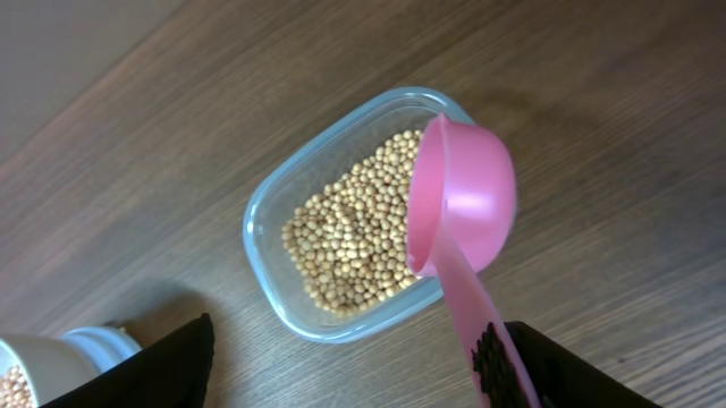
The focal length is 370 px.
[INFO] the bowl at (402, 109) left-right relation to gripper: Right.
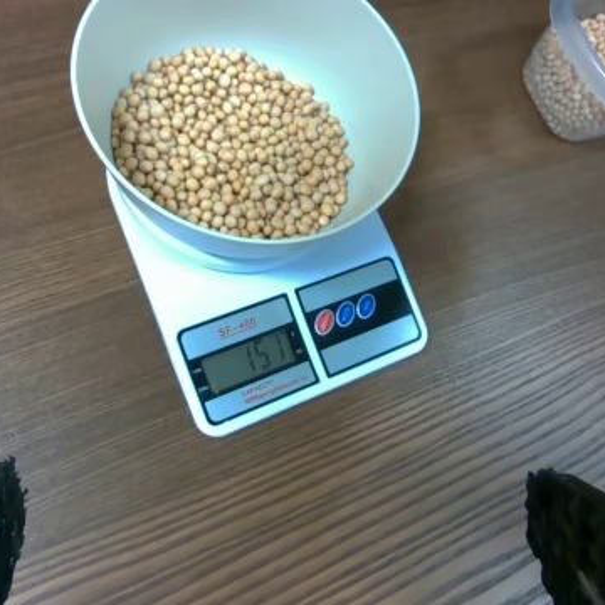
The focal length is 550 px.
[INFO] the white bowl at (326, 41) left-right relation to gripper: Right.
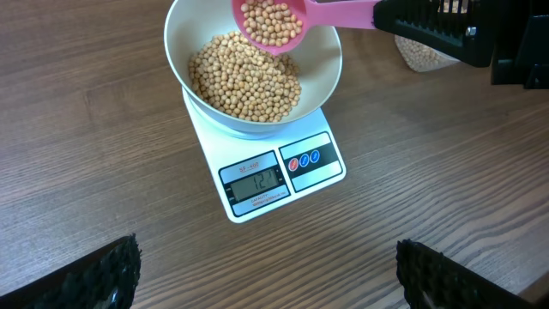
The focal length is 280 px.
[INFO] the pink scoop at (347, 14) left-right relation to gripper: Right.
